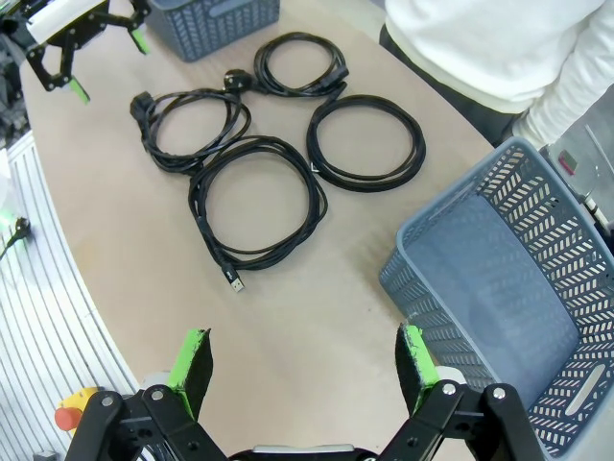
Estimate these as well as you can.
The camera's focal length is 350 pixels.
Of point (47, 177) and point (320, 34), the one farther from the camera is point (320, 34).
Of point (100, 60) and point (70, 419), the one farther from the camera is point (100, 60).
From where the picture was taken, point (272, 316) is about thirty-nine centimetres away.
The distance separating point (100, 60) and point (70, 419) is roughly sixty-three centimetres.
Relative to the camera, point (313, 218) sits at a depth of forty-two centimetres.
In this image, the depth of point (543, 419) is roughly thirty-one centimetres.
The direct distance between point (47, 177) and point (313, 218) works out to forty-four centimetres.
